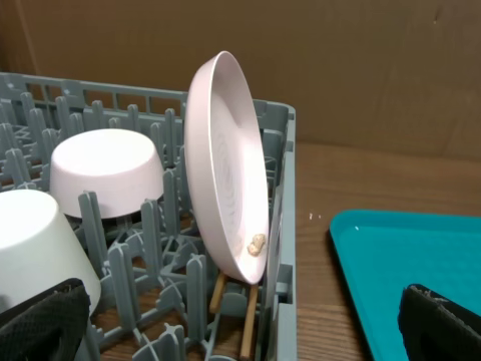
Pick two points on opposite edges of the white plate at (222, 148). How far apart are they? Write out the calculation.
True size ≈ 14.4 cm
Edge pixels: (211, 59), (240, 279)
Size in pixels = √((240 − 211)² + (279 − 59)²) = 222 px
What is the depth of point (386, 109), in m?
0.569
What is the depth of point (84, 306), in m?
0.094
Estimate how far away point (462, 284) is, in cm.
32.7
